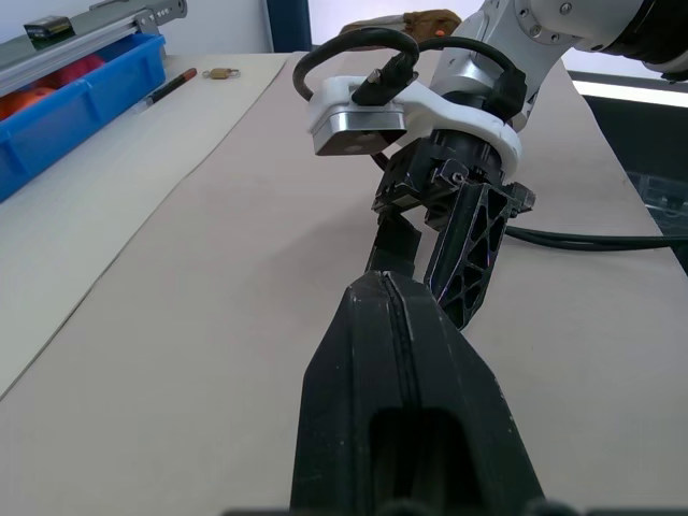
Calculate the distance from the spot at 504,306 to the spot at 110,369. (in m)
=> They're about 0.233 metres apart.
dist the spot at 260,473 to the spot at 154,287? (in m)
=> Approximately 0.154 metres.
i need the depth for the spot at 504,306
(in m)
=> About 0.253 metres.
